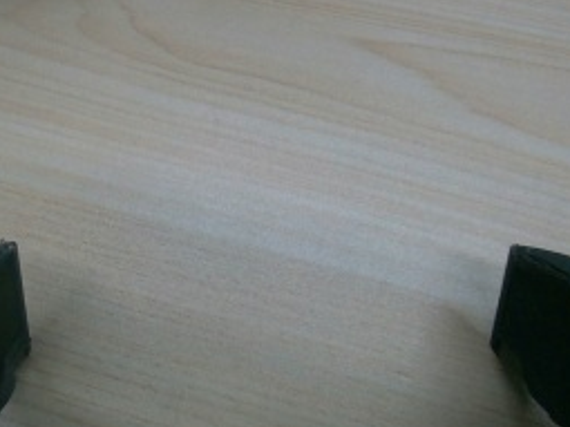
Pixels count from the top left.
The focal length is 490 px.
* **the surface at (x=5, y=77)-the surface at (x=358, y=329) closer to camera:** surface at (x=358, y=329)
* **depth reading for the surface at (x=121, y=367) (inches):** 3.6
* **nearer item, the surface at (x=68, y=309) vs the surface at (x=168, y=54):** surface at (x=68, y=309)
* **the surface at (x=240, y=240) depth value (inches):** 4.3
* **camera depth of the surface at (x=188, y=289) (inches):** 4.0
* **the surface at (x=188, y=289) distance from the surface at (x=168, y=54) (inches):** 2.7
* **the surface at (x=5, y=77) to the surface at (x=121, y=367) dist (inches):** 3.4
